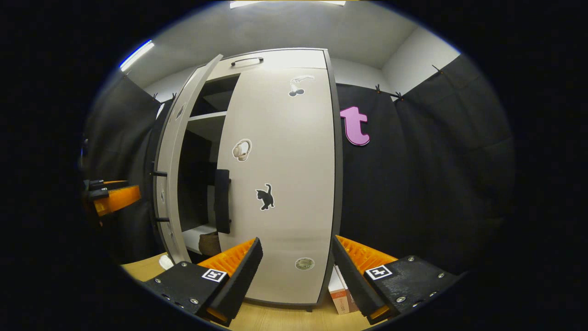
does the surface at (325, 265) sit closer to the lens than the surface at (298, 65) does
Answer yes or no.
yes
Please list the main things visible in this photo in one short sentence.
The photo shows a pale cabinet with stickers, black curtains, a letter-shaped decoration, and gripper fingers with orange parts.
I'm trying to tell which is farther from the camera, the point at (193, 236) or the surface at (378, 160).
The surface at (378, 160) lies farther out.
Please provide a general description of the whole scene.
A wide-angle view shows a tall, pale cabinet decorated with several stickers, with an opening on its left side revealing a dark interior. Black curtains hang around the cabinet, and a light wooden floor lies below. Gripper parts in black and orange extend into the lower part of the view.
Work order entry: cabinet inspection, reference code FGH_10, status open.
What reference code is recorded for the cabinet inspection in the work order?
FGH_10
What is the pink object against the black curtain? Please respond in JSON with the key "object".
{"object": "decorative letter t"}
